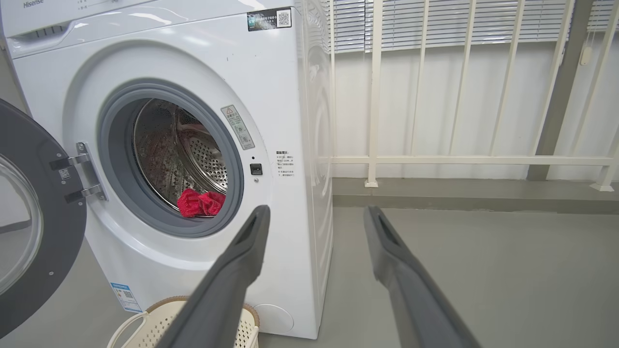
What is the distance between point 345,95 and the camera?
1.323 m

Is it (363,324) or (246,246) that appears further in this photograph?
(363,324)

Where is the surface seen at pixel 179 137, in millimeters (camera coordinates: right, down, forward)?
(-473, -205, 864)

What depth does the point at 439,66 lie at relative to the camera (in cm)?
118.3

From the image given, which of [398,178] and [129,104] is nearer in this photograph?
[129,104]

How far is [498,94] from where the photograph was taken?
115.7 centimetres

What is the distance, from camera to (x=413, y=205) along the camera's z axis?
1.253m

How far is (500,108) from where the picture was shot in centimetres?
109.3

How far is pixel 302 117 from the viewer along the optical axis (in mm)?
395

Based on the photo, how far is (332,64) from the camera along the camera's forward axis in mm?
1214

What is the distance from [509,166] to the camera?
1332mm

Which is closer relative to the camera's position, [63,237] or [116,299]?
[63,237]

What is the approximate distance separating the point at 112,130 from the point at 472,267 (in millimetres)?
1125

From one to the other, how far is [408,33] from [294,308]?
1318 millimetres

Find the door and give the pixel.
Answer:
(48, 241)

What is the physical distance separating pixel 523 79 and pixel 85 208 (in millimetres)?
1788

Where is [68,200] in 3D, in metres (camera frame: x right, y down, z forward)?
(-0.511, 0.014, 0.489)

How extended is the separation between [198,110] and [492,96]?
139.3cm

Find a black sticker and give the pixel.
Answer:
(270, 18)
